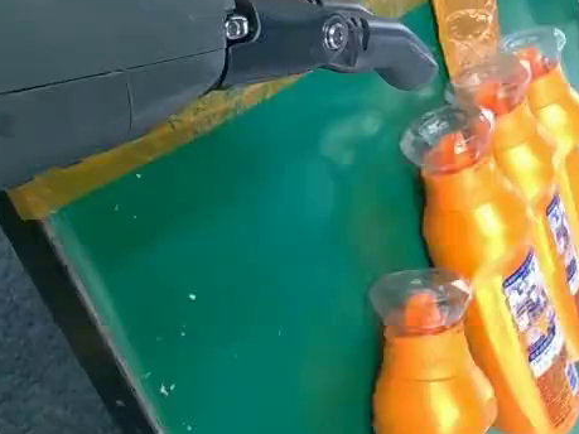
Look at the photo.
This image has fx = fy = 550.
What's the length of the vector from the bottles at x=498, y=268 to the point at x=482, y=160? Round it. 8 cm
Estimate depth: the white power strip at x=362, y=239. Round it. White power strip not found
